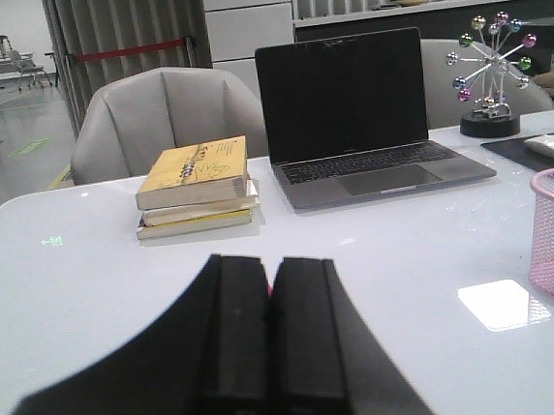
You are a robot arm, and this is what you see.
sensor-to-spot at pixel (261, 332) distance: 9.0cm.
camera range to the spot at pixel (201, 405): 7.1cm.
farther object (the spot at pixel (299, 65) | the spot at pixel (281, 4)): The spot at pixel (281, 4).
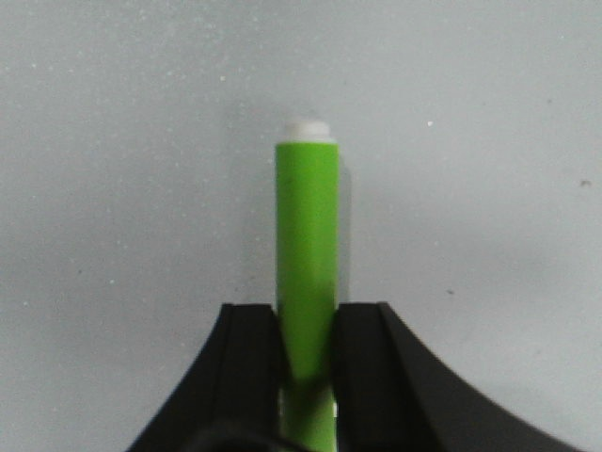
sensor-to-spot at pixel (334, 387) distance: 10.5cm.
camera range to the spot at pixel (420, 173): 12.3cm.
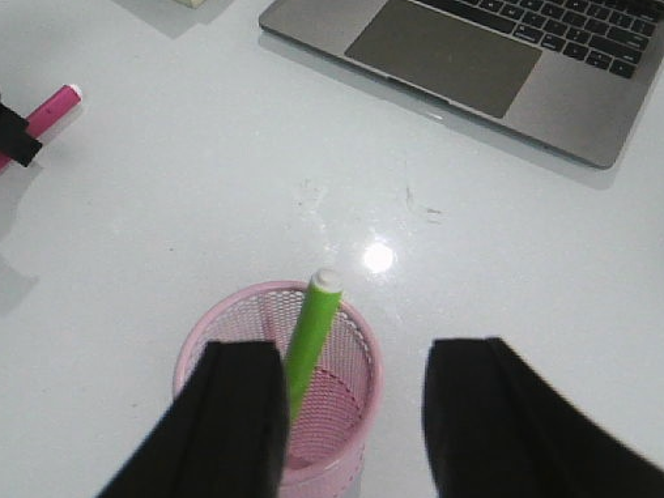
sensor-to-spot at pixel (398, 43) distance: 51.3cm.
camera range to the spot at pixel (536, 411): 8.9cm.
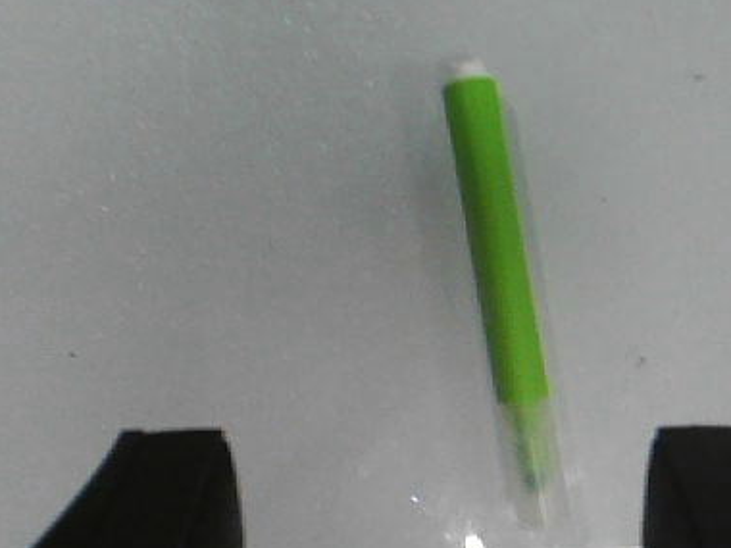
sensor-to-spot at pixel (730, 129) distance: 27.3cm.
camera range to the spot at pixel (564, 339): 27.8cm.
